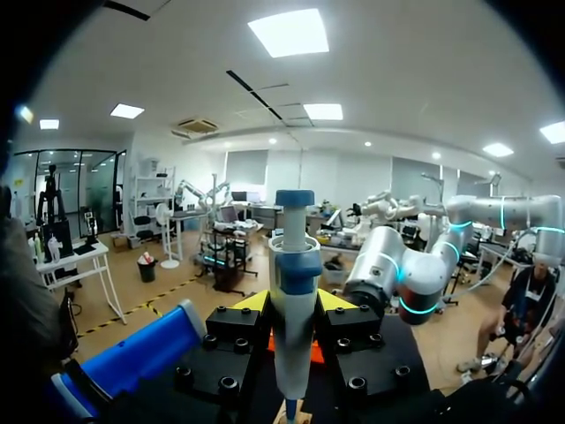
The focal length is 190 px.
Seen from the camera, which is farther off, the point at (230, 281) or the point at (308, 184)?
[1] the point at (308, 184) [2] the point at (230, 281)

1

Seen from the camera, which is farther off, the point at (235, 286) or the point at (421, 211)?
[1] the point at (235, 286) [2] the point at (421, 211)

1

Seen from the camera, which is farther off, the point at (141, 308) or the point at (423, 130)?
[1] the point at (141, 308) [2] the point at (423, 130)

2

How far does the point at (354, 111) lie from the point of view of this shot?
[1] 4.85 metres [2] 2.56 metres [3] 1.35 metres

2

How far are the point at (354, 111) and the point at (308, 184) from each other?
[1] 13.56 metres [2] 4.89 metres [3] 2.94 metres [4] 8.14 metres

3

